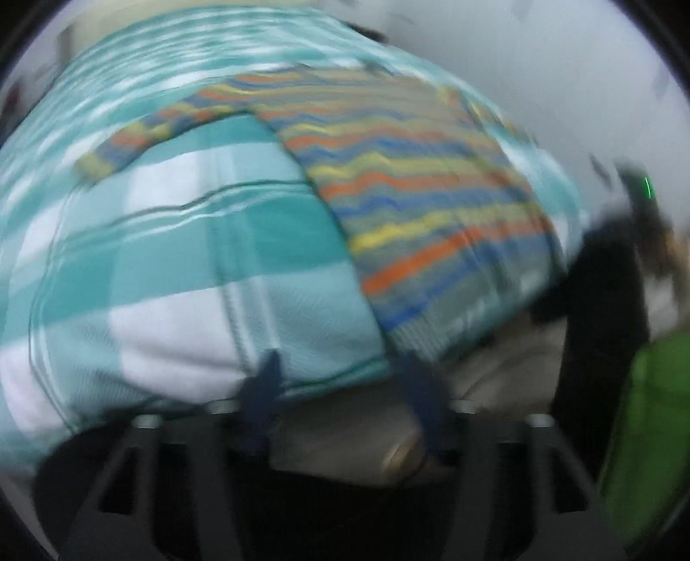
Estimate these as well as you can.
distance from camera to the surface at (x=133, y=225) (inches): 6.5
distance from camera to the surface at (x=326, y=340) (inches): 7.0
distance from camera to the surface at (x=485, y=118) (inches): 17.3
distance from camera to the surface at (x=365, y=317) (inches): 7.3
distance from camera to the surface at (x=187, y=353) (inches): 5.4
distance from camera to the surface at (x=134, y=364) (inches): 4.8
